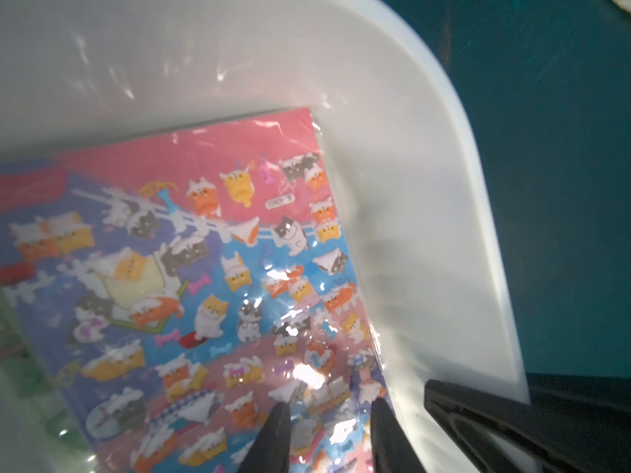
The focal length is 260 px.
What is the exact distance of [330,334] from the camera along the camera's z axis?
0.103 metres

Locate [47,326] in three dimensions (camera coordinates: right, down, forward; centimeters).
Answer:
(-7.4, 2.3, 7.6)

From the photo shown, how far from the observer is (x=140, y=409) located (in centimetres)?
8.4

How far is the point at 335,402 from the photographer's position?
4.21 inches

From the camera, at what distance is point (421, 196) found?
0.241 feet

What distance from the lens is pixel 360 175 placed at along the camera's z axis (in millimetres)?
92

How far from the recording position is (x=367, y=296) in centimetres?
12.1

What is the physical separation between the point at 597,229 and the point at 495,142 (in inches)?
4.30

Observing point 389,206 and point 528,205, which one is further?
point 528,205

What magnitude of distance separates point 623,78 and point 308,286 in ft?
0.906

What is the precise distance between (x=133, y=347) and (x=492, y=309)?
10.8 cm

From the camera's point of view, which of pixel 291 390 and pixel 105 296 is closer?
pixel 105 296

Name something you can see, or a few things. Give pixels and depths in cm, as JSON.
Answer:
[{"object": "stickers", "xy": [221, 266], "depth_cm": 8.8}]

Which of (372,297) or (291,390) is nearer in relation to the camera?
(291,390)

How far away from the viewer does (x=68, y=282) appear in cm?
7.6

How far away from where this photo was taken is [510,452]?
92 millimetres

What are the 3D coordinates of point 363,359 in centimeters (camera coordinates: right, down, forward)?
(2.0, 4.9, 10.9)

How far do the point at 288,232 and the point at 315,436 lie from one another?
0.079 metres
